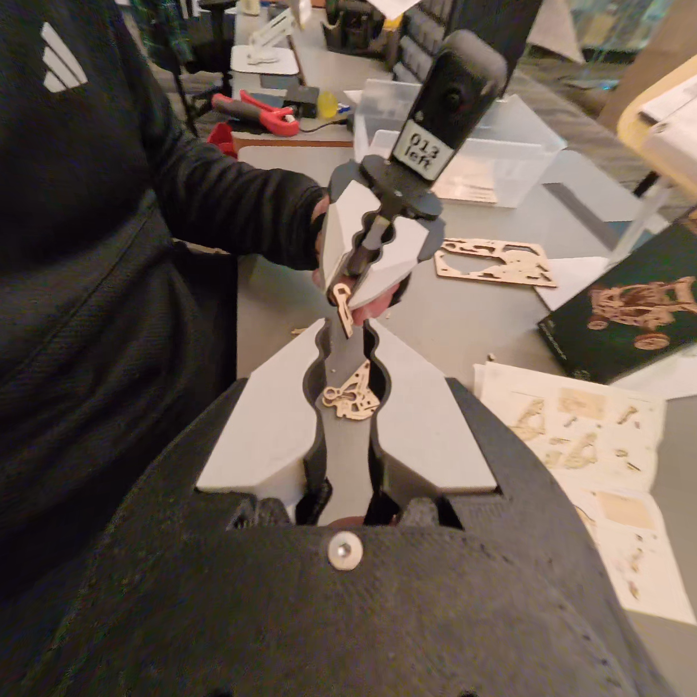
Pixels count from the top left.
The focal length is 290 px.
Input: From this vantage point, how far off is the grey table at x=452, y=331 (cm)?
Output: It's about 35.0cm away.
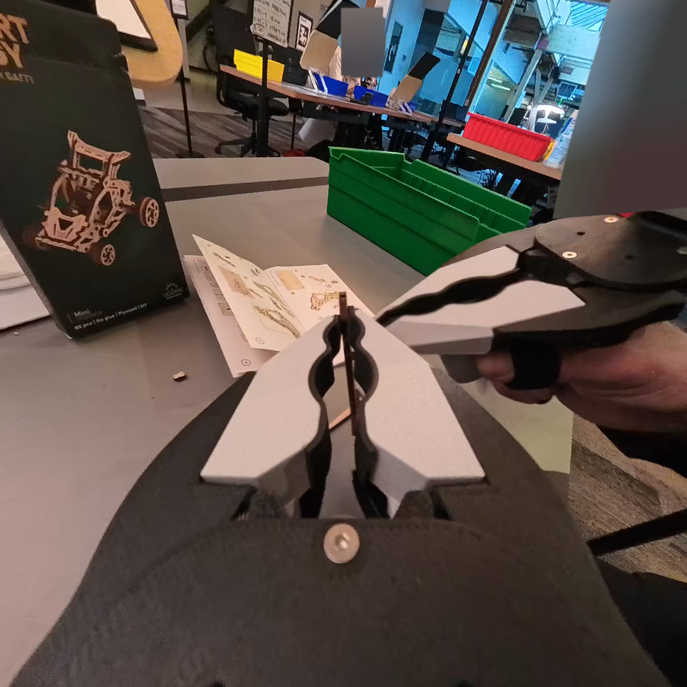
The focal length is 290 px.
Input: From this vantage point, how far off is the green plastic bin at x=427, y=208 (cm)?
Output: It's about 38.6cm away.
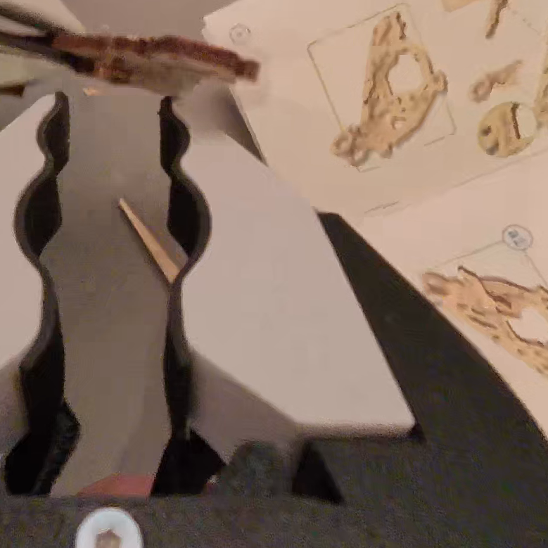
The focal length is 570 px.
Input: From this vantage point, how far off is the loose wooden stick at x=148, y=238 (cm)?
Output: It's about 21.1cm away.
